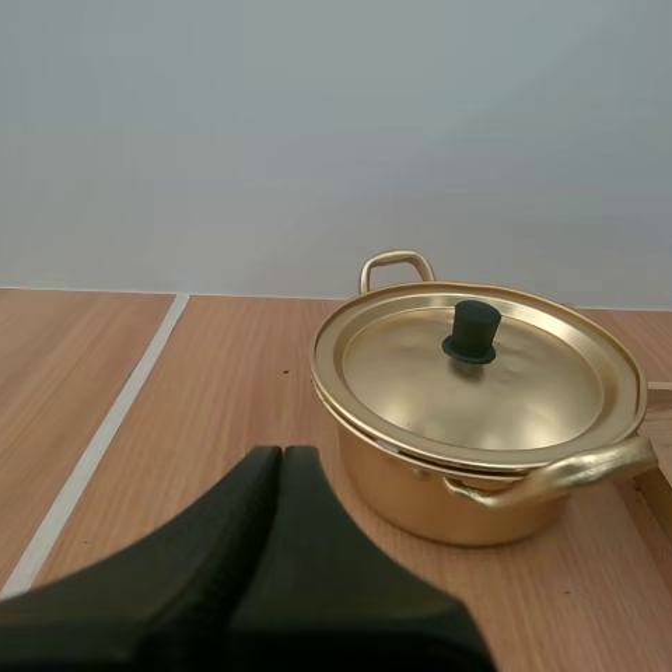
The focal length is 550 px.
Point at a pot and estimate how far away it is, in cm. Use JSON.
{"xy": [487, 468], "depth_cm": 21.5}
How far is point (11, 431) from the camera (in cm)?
33.8
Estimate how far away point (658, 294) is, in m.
0.49
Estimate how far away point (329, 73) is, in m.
0.40
